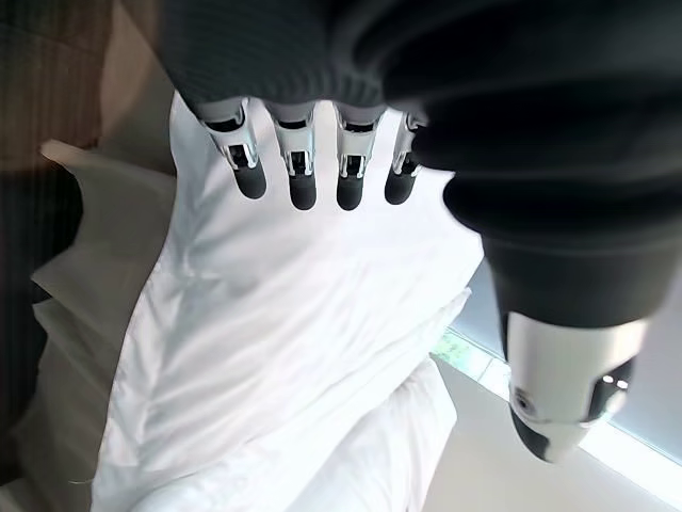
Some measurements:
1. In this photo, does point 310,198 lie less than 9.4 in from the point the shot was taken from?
yep
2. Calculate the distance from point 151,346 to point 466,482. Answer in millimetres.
around 1064 mm
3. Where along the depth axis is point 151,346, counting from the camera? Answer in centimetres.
around 31.0 cm
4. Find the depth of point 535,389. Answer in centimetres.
around 7.6 cm
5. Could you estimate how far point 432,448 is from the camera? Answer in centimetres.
around 97.1 cm
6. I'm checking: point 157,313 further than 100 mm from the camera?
yep
